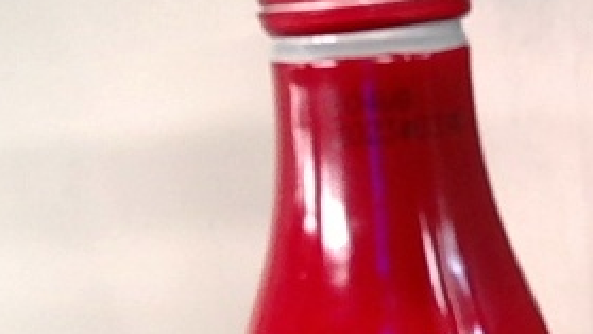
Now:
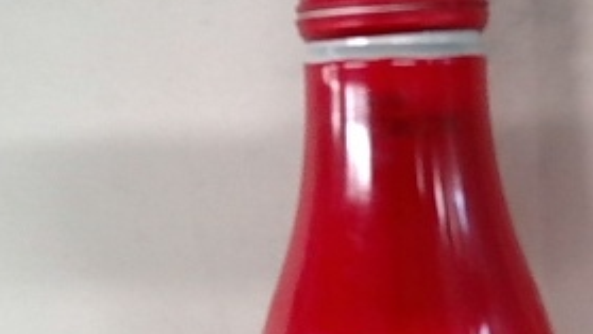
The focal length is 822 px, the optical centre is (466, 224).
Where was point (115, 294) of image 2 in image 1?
[260, 184]
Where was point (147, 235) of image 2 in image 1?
hidden
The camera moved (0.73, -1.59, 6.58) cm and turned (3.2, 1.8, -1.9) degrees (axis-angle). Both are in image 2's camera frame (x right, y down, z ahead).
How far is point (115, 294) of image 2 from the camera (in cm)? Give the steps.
Same point in image 1: (260, 184)
Lens distortion: small
Corrected for the turn = (260, 184) rotated by (-3.2, -1.8, 1.9) degrees = (233, 223)
Disparity in x = 233 - 115 = 118 px
Pixels from centre = 233 - 466 = -233 px
Depth = (focal length * move right - pixels from centre * move ahead) / disparity = (822 * 0.73 - (-233) * 6.58) / 118 = (600.06 - (-1533.14)) / 118 = 2133.2 / 118 = 18.1 cm
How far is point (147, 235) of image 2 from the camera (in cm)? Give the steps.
Same point in image 1: hidden, so can't triangulate
Estimated depth ~ 17.5 cm
